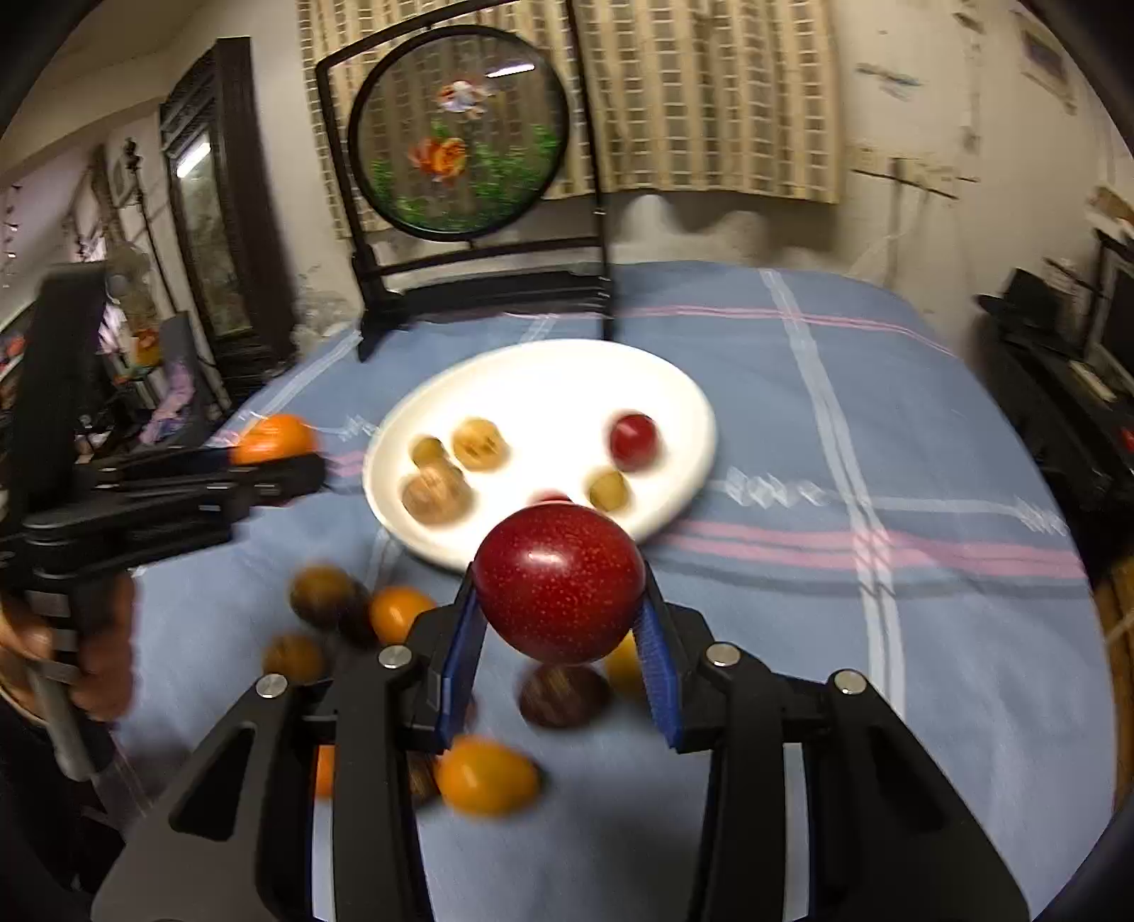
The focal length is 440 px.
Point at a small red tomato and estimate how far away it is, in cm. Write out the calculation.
Position in the image: (631, 440)
Edge pixels: (633, 413), (633, 471)
Apparent size = 471 - 413 = 58 px
Physical size ≈ 3.8 cm
Depth = focal length × physical size / apparent size = 440 × 3.8 / 58 = 28.8 cm
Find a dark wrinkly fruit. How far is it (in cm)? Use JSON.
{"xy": [557, 696], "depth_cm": 17.6}
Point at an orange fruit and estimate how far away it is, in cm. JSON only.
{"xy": [277, 437], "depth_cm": 16.2}
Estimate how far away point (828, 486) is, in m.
0.26
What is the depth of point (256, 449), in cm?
15.7
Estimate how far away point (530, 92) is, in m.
0.36
